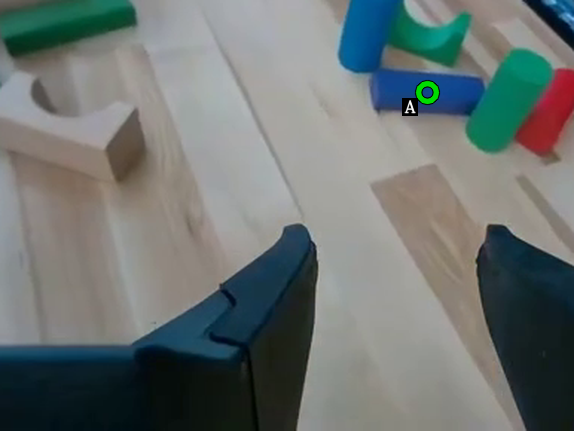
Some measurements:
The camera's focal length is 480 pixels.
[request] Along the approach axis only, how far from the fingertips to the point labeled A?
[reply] Estimated 20.7cm.
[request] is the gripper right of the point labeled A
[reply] no
